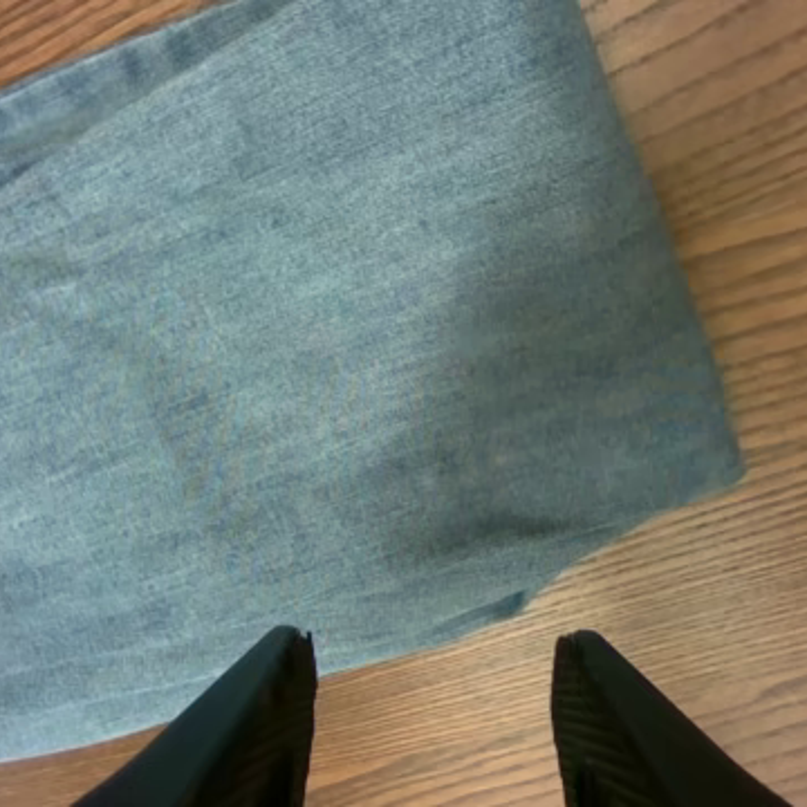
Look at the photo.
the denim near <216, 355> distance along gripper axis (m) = 0.16
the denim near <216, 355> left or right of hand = left
